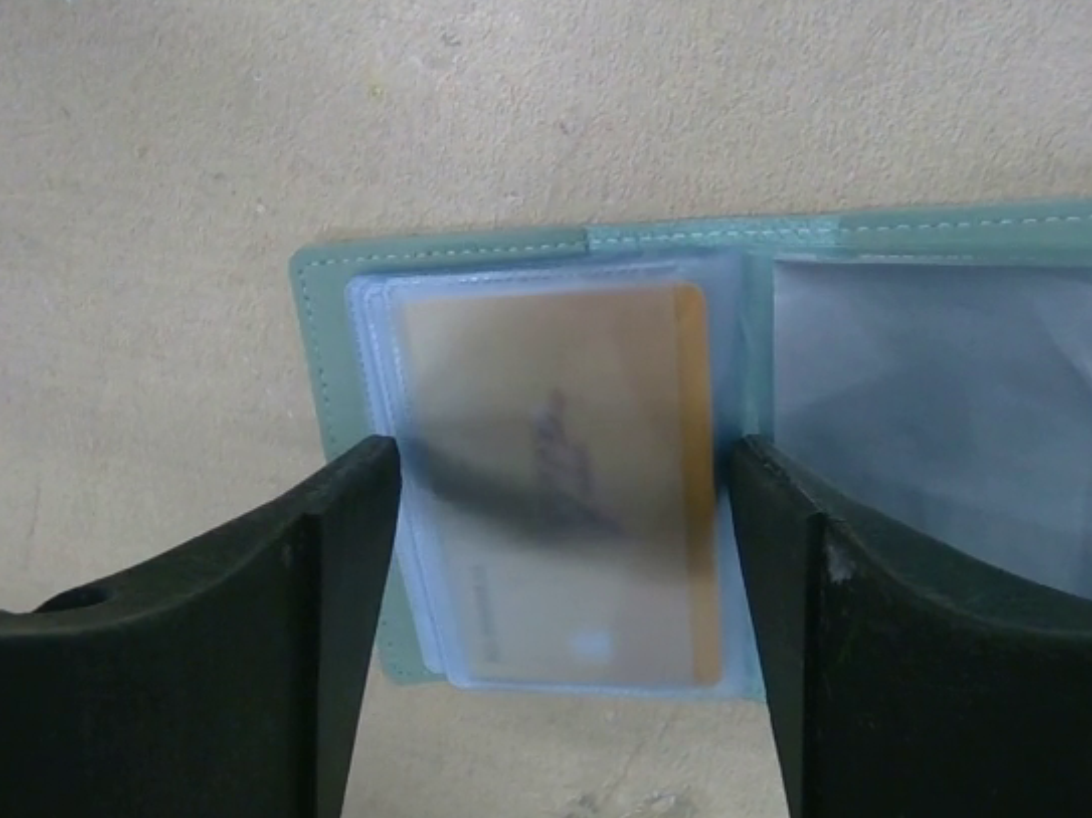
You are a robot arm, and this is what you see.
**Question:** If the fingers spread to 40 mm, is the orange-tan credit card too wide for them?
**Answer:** yes

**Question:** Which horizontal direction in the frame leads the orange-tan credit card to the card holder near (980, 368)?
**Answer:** right

